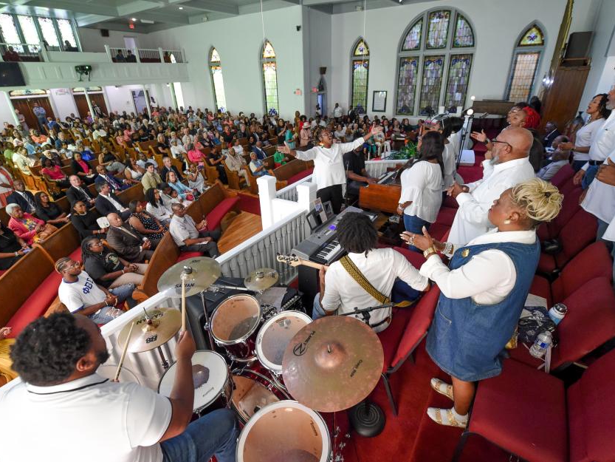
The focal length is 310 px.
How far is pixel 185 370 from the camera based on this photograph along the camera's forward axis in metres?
1.39

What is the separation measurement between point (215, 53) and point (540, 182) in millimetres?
18084

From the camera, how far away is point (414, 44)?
41.1 feet

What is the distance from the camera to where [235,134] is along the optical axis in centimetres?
1056

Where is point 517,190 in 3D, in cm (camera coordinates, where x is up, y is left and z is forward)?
(18, -94, 138)

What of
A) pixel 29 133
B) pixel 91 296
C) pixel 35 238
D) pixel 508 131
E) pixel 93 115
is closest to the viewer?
pixel 508 131

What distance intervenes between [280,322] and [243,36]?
1568 cm

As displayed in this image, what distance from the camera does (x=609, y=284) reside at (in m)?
1.80

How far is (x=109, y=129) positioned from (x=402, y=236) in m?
13.4

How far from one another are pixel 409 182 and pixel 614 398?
2180 millimetres

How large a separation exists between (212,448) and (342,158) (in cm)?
346

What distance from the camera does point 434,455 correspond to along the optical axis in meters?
1.90

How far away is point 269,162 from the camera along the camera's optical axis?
283 inches

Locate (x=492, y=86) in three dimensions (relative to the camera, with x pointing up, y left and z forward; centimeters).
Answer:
(537, -689, 1153)

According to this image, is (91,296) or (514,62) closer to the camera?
(91,296)

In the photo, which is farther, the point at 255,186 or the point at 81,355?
the point at 255,186

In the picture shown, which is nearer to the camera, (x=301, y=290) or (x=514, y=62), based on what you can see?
(x=301, y=290)

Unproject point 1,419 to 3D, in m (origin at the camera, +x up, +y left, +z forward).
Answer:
(-0.64, 1.04, 1.06)

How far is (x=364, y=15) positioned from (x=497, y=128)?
7246mm

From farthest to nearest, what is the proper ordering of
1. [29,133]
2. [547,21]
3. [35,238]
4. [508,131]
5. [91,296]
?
[29,133]
[547,21]
[35,238]
[91,296]
[508,131]

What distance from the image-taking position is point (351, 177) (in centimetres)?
488

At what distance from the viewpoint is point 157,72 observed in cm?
1577

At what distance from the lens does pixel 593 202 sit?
98.9 inches
